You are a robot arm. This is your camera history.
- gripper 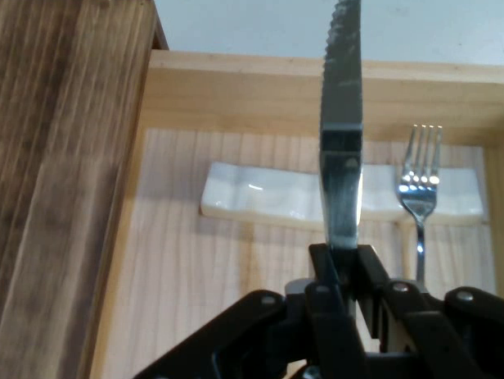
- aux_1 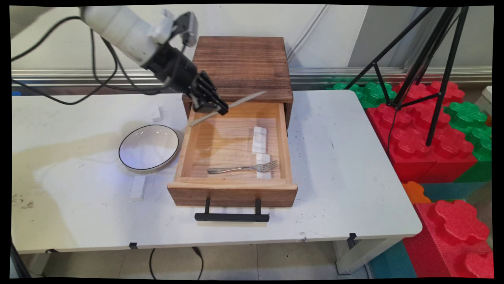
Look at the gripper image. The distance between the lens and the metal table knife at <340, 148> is 15 cm.
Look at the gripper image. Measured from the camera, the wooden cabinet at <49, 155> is 31 cm away.
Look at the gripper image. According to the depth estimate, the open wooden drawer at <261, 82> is 36 cm from the camera.
